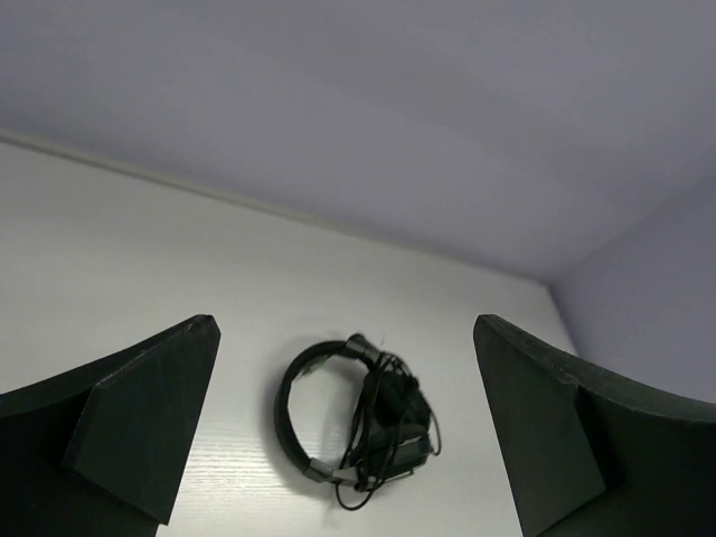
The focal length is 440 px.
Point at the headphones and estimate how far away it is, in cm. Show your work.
Position in the image: (394, 416)
Edge pixels: (306, 349), (393, 479)
Size in the image = sqrt((393 - 306)^2 + (479 - 349)^2) = 156 px
True size ≈ 16.5 cm
Depth = focal length * true size / size in the image = 440 * 16.5 / 156 = 46.5 cm
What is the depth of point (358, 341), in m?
0.529
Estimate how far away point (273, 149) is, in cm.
57.9
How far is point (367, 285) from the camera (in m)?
0.656
